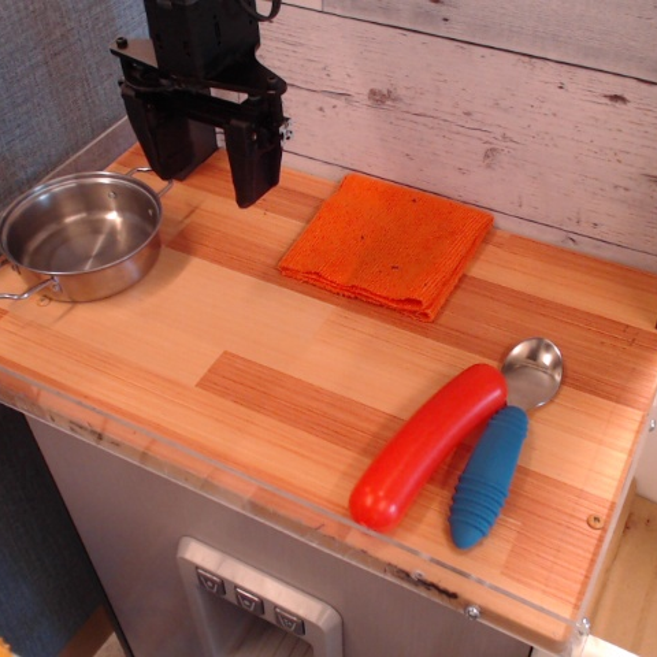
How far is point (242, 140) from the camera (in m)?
0.386
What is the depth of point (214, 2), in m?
0.368
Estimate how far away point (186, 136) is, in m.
0.445
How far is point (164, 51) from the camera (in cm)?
38.1
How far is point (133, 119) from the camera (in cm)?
42.0
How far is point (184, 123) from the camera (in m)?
0.440
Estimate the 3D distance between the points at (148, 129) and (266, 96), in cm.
7.8
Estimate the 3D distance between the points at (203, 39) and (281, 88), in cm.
4.1
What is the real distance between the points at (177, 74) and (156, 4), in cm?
3.2
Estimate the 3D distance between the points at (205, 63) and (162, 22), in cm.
2.5
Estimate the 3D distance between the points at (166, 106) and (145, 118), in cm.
1.2
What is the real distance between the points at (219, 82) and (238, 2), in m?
0.039
